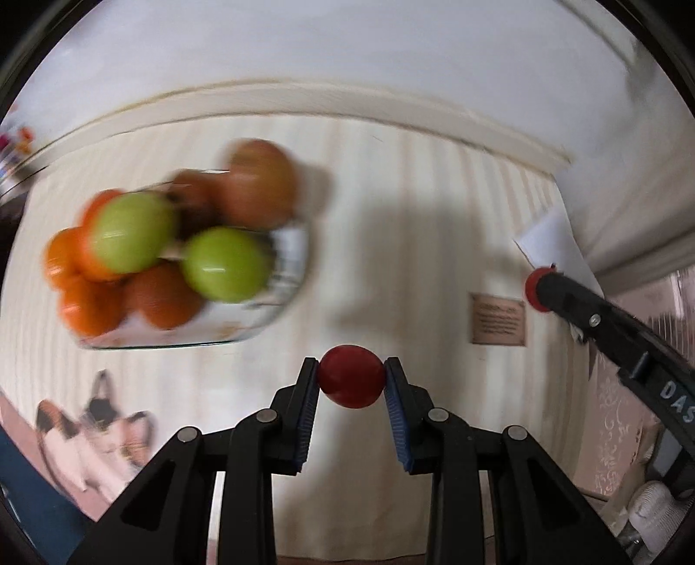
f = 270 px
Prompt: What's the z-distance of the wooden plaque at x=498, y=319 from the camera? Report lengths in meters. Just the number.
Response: 0.23

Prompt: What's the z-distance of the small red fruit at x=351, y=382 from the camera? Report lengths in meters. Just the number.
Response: 0.11

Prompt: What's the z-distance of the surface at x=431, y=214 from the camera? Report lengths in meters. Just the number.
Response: 0.25

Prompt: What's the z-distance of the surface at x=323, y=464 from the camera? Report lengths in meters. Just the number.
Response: 0.19

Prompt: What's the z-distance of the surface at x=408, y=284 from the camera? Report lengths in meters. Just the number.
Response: 0.23

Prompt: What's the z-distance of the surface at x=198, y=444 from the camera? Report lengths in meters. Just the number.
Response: 0.06

